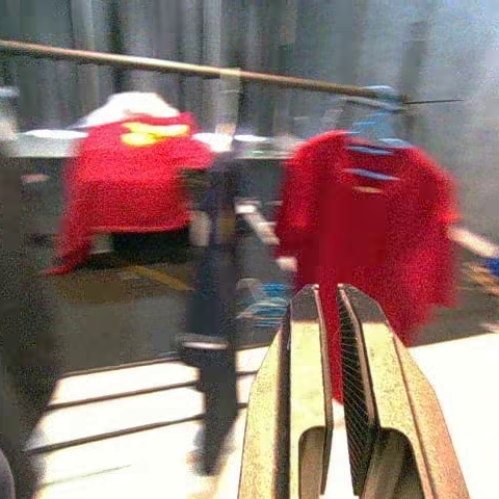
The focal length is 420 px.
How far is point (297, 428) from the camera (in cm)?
6.6
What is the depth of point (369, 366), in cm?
7.8
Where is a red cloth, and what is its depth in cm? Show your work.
Pixel: (384, 243)
Edge pixels: (296, 281), (456, 218)
Apparent size = sqrt((456 - 296)**2 + (281 - 218)**2) = 172 px
True size ~ 35.8 cm
Distance = focal length * true size / apparent size = 420 * 35.8 / 172 = 87.4 cm
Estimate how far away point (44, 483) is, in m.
0.886
